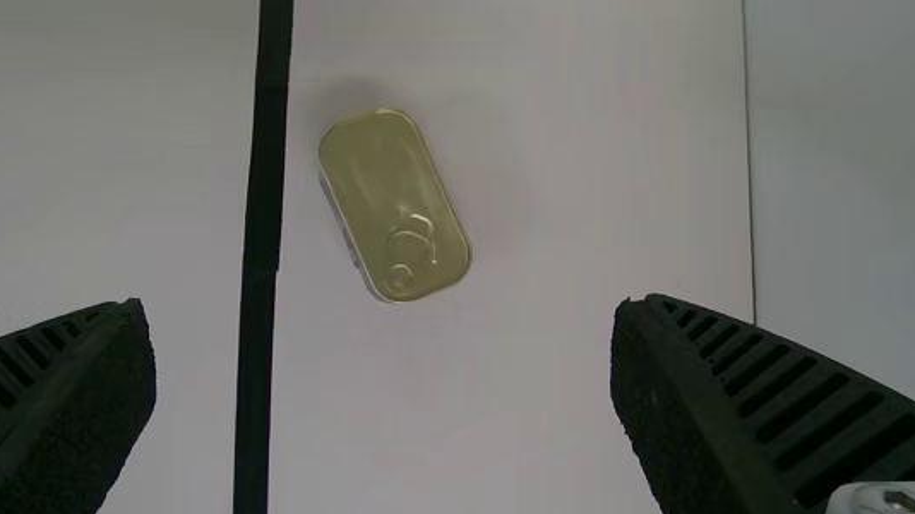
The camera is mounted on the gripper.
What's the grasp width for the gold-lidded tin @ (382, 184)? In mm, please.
55 millimetres

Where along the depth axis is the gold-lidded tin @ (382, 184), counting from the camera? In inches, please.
13.6 inches

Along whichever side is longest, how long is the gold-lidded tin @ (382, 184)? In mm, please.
99 millimetres

